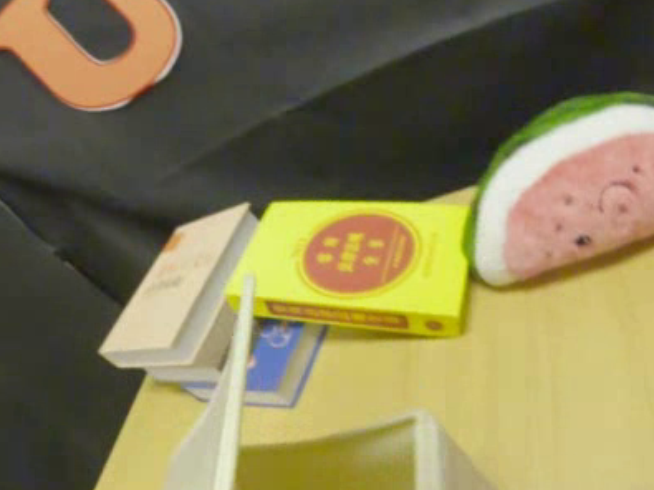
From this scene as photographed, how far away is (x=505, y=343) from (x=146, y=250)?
0.735 meters

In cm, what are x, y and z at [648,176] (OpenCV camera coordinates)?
(30.8, -8.6, 43.5)

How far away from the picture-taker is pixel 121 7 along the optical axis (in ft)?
2.320

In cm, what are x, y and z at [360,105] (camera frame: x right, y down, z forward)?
(5.4, -23.3, 75.1)

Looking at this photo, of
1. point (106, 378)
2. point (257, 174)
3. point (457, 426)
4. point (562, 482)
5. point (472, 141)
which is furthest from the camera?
point (106, 378)

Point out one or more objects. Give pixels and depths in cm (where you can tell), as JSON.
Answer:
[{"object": "watermelon-slice plush", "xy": [596, 184], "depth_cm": 45.0}, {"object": "tan book", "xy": [184, 293], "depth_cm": 63.4}, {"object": "storage box lid", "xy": [227, 426]}, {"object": "blue book", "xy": [282, 363], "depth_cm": 59.0}]

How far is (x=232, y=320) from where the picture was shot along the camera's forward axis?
0.624m

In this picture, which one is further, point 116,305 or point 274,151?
point 116,305

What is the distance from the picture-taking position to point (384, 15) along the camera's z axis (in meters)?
0.662

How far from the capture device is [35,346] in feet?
3.079

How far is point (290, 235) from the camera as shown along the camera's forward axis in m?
0.631

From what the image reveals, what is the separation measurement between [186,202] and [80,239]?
0.281 metres

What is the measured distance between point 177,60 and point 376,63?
0.298m

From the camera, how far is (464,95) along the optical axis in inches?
27.95

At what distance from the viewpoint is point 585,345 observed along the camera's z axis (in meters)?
0.447

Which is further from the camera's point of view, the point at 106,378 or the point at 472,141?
the point at 106,378

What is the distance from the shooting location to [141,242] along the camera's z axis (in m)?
0.993

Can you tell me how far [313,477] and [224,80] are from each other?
2.147ft
